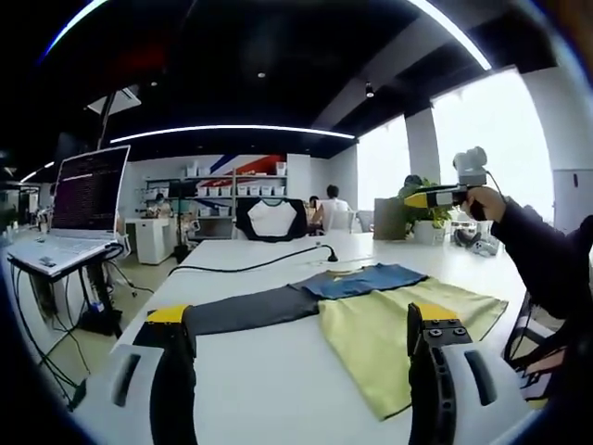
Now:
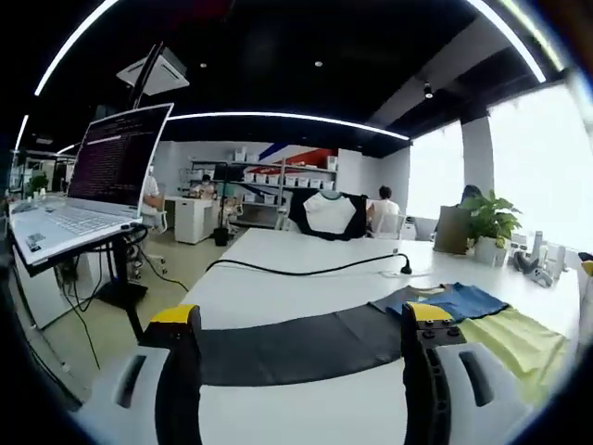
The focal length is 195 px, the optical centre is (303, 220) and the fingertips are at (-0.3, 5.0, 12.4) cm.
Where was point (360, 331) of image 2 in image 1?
[274, 303]
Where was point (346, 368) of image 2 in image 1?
[257, 324]
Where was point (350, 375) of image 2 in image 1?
[261, 328]
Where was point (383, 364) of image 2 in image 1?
[286, 322]
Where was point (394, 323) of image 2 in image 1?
[305, 296]
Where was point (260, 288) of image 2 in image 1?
[208, 284]
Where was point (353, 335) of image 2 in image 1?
[268, 305]
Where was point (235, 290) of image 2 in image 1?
[190, 286]
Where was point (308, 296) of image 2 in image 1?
[242, 284]
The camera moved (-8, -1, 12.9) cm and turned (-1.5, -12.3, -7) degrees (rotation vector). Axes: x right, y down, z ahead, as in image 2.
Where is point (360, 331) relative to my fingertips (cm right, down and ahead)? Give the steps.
Same point in image 1: (274, 303)
Lens distortion: too large to triangulate
Estimated depth ~ 24.1 cm
Right of the camera ~ 8.3 cm
Down from the camera ~ 16.1 cm
From the fingertips = (right, down, depth) - fingertips = (8.3, 16.1, 24.1) - (-0.3, 5.0, 12.4) = (8.6, 11.1, 11.7) cm
Between the fingers? no
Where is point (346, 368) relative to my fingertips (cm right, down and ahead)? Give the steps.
Same point in image 1: (257, 324)
Lens distortion: too large to triangulate
Estimated depth ~ 16.7 cm
Right of the camera ~ 4.9 cm
Down from the camera ~ 16.5 cm
From the fingertips = (right, down, depth) - fingertips = (4.9, 16.5, 16.7) - (-0.3, 5.0, 12.4) = (5.2, 11.5, 4.3) cm
Between the fingers? no
